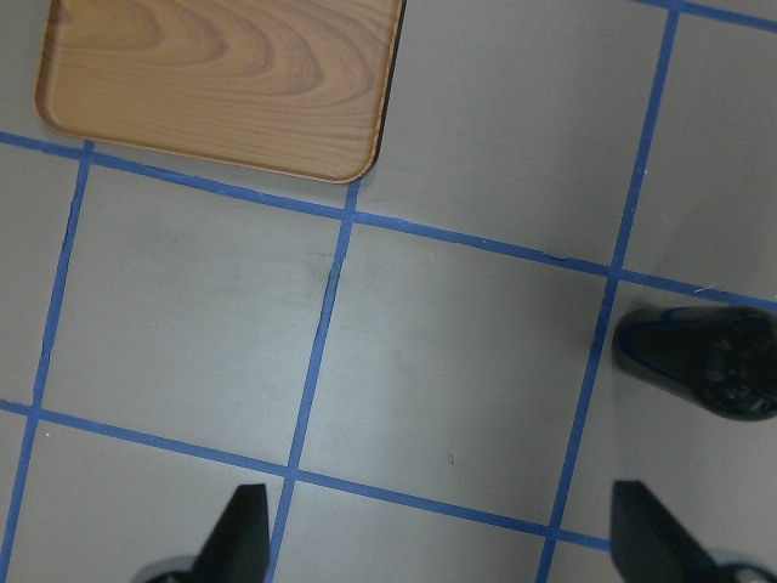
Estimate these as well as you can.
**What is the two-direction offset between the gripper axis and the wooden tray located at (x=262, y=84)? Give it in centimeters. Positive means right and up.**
[-12.7, 20.6]

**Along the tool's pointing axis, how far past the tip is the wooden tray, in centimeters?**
36.2

